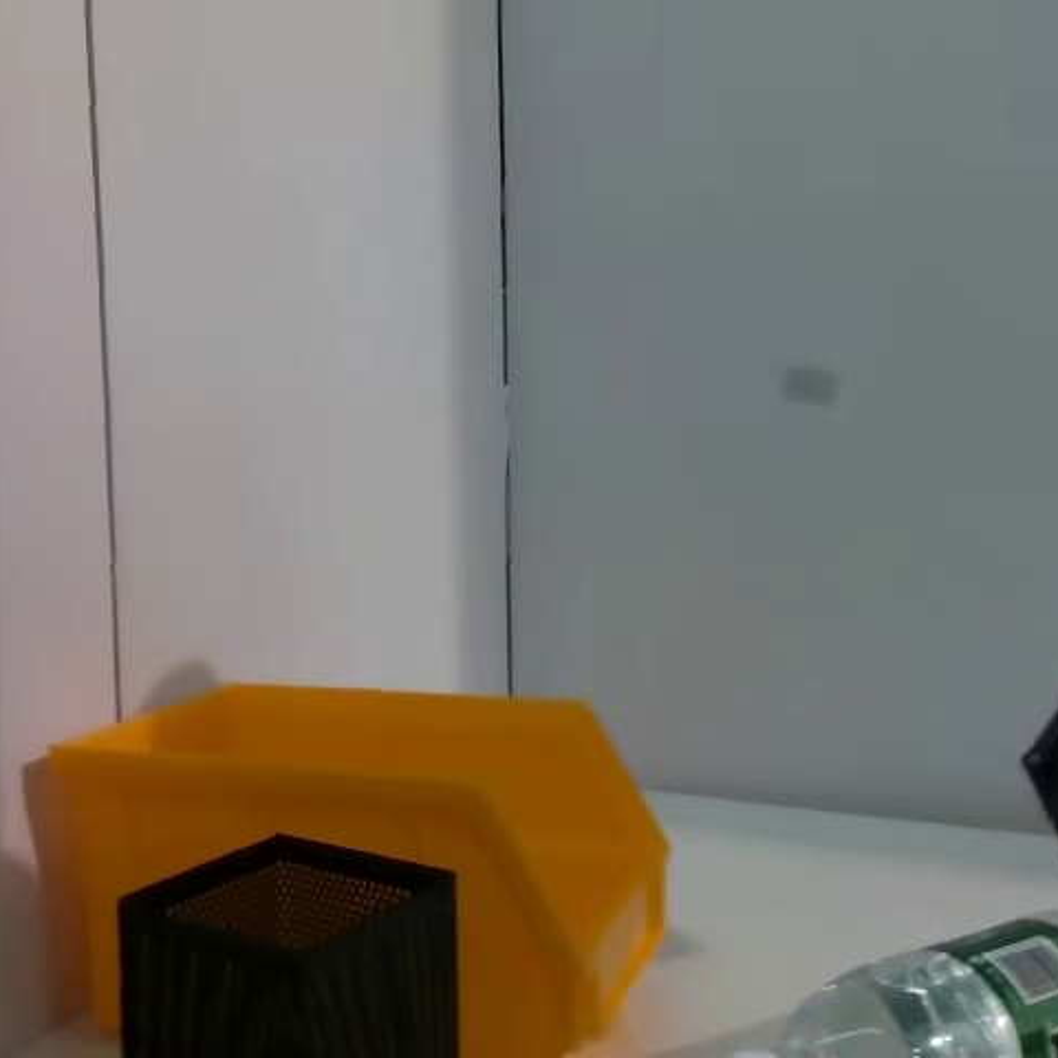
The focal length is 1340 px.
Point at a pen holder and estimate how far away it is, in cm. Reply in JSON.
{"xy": [296, 951], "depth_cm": 34.5}
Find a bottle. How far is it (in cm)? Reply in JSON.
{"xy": [933, 1003], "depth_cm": 43.6}
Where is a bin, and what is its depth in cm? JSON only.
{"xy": [382, 818], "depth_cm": 47.4}
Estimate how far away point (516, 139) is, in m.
0.903
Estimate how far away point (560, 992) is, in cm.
45.5
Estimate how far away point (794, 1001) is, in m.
0.562
